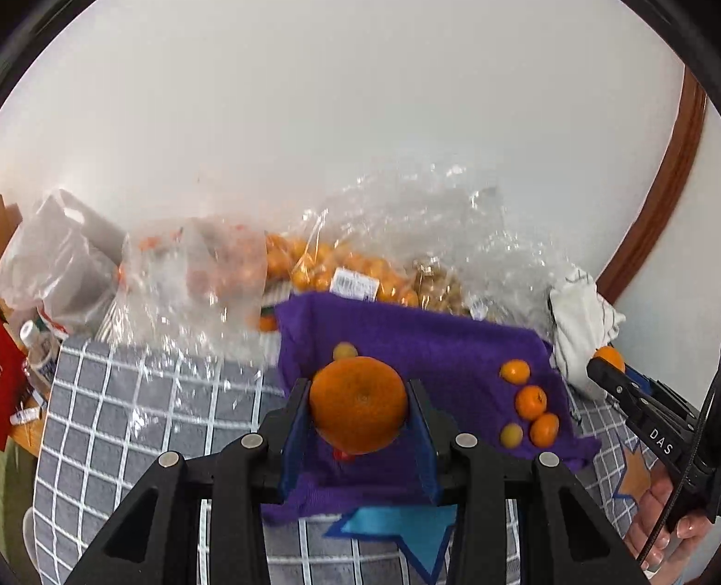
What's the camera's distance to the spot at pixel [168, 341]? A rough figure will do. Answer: I'd estimate 235 mm.
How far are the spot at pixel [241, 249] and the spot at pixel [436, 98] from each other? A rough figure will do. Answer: ~314 mm
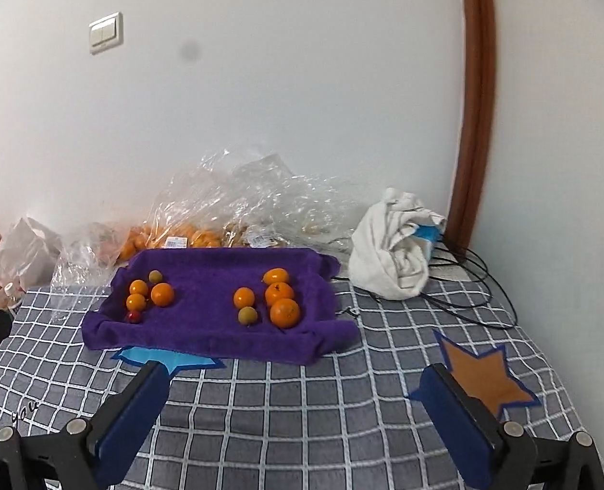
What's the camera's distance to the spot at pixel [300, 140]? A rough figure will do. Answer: I'd estimate 598 mm.
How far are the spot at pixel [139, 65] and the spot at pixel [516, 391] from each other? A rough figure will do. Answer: ~878 mm
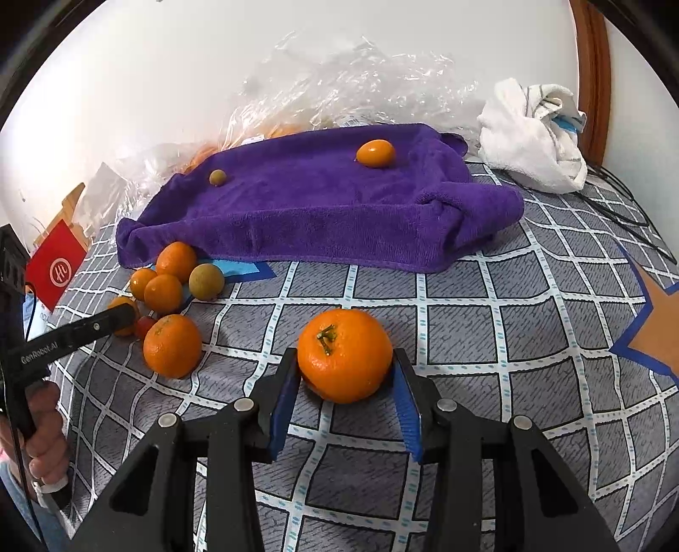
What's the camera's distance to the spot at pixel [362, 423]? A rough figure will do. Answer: I'd estimate 105 mm.
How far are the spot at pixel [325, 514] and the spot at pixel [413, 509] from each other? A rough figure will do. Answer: ~35 mm
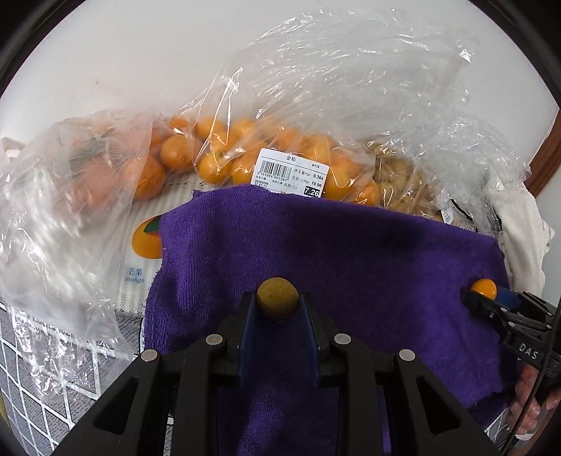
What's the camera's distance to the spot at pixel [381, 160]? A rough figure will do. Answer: I'd estimate 190 mm.
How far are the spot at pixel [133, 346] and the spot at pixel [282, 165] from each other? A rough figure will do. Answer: ~168 mm
